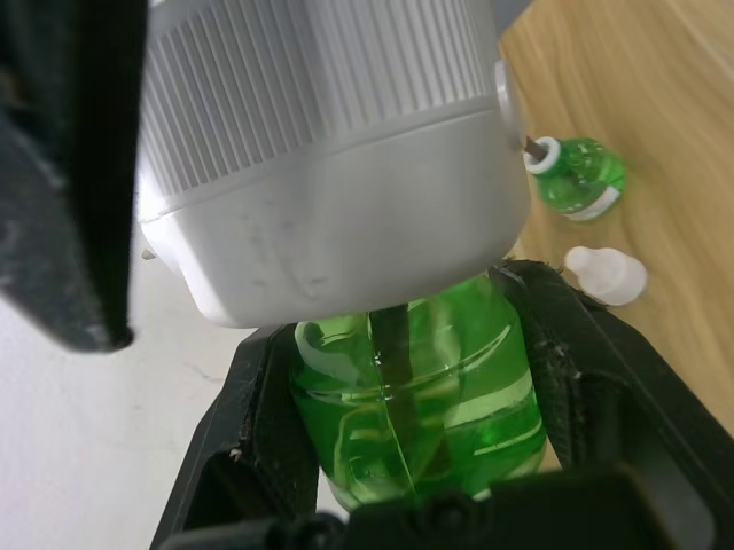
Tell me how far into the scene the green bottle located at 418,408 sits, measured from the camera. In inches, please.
2.8 in
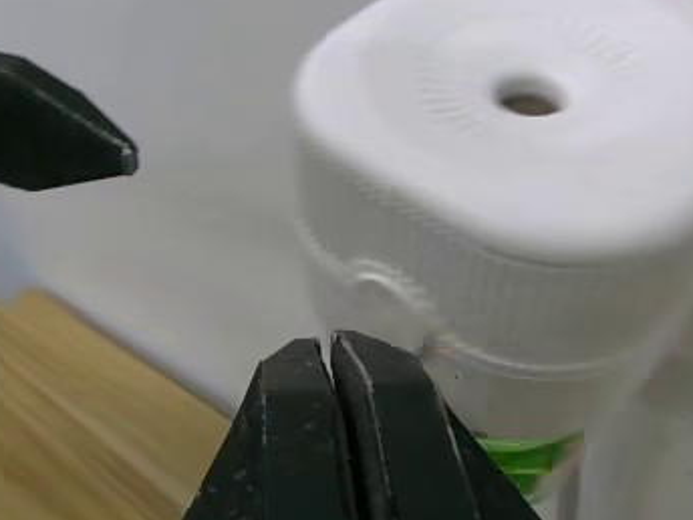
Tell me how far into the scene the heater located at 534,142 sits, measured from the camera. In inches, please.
3.7 in
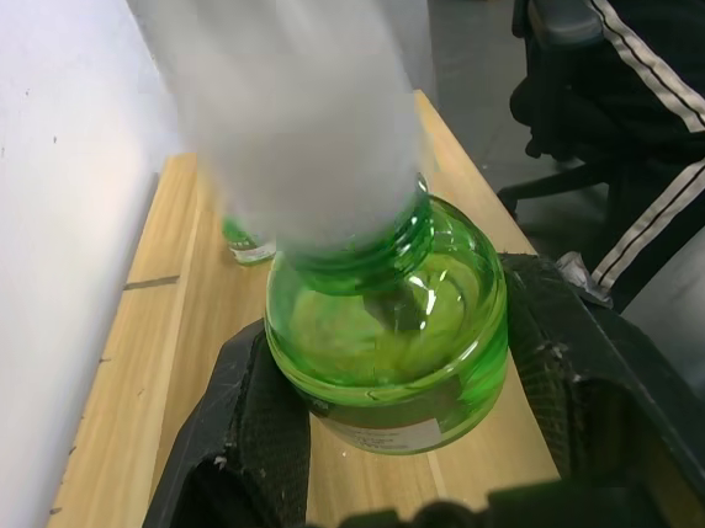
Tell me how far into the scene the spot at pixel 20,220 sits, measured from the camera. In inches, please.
12.3 in
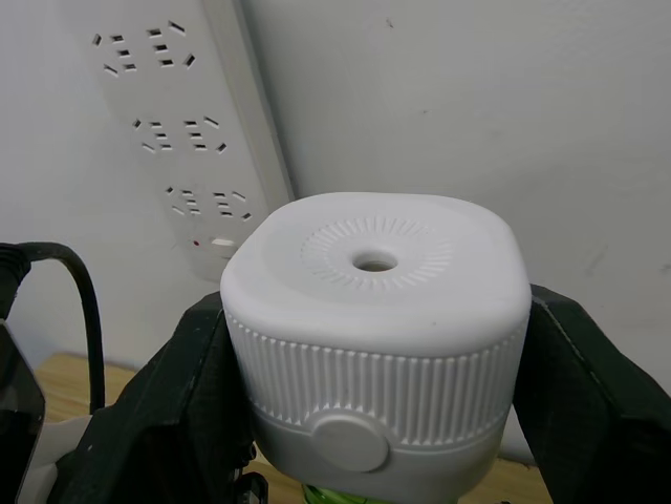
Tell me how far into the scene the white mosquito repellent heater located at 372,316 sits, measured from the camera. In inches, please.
2.4 in
